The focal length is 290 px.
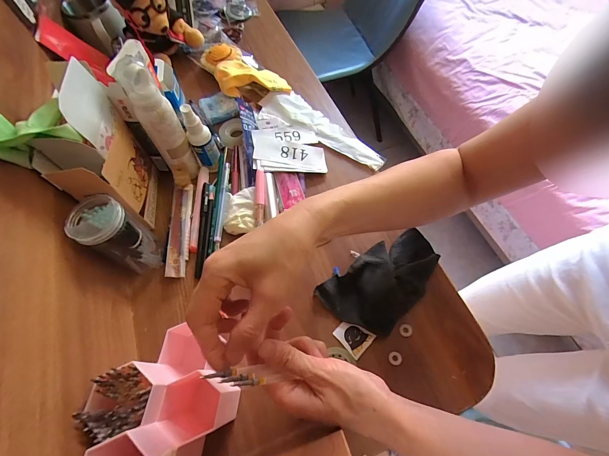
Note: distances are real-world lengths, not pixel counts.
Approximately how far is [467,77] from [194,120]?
104.4cm

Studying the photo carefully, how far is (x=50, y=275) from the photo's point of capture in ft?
0.932

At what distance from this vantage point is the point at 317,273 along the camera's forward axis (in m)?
0.395

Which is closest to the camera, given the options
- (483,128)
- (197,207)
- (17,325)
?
(17,325)

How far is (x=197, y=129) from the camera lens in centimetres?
41.6

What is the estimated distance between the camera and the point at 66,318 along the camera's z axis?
0.286m

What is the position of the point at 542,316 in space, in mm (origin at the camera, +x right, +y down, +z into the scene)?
(445, 165, 551)

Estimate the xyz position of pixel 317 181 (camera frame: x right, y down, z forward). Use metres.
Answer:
(0.021, -0.074, 0.465)

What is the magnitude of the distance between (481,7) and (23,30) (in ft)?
5.202

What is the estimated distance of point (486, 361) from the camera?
1.127 feet

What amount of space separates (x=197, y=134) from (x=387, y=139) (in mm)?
1302

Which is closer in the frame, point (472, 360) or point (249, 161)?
point (472, 360)

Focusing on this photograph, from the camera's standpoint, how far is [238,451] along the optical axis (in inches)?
12.44

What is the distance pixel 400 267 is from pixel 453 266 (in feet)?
3.070

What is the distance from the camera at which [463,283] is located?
3.818 ft

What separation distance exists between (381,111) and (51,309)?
146.2 cm

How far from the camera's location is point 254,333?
21.2 cm

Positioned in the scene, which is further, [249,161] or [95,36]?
[95,36]

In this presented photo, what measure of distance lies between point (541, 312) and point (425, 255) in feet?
1.132

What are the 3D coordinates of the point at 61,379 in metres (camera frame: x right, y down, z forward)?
(-0.208, 0.130, 0.251)

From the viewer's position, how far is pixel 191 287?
401mm

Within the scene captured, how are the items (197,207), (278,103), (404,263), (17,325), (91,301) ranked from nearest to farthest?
(17,325) → (91,301) → (404,263) → (197,207) → (278,103)
